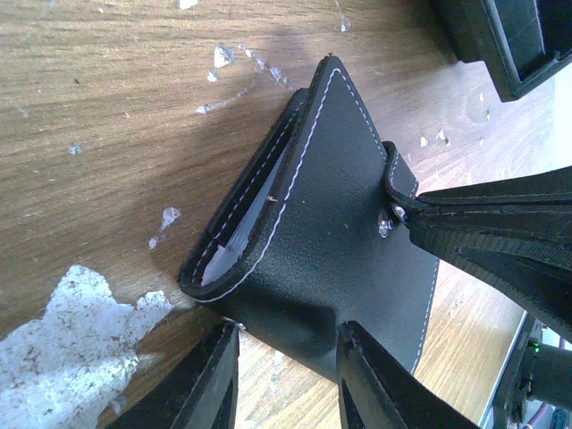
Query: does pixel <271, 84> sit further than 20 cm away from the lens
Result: No.
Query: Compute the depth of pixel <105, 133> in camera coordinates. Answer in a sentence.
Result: The camera sees pixel <105, 133> at a depth of 7.2 cm.
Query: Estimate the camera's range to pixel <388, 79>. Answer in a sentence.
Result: Pixel <388, 79> has a depth from the camera of 15.2 cm.
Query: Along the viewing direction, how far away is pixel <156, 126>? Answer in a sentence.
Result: The distance between the lens and pixel <156, 126> is 8.0 cm.
